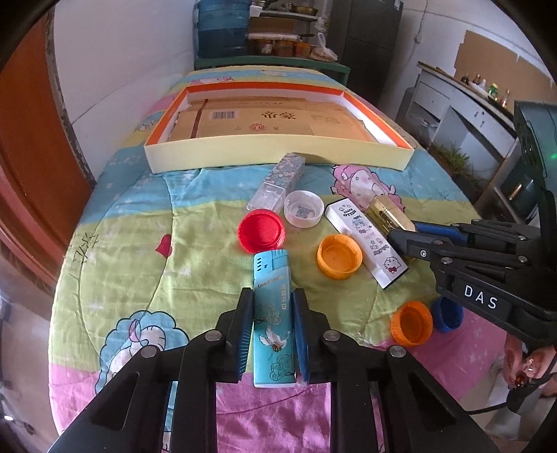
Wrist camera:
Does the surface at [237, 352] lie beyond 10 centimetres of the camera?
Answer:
No.
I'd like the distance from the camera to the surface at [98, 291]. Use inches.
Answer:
4.4 inches.
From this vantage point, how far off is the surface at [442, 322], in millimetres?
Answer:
109 millimetres.
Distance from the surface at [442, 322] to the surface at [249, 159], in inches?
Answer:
8.4 inches.
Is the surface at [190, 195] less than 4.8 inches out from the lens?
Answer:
No.
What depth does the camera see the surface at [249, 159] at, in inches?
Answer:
7.6 inches.
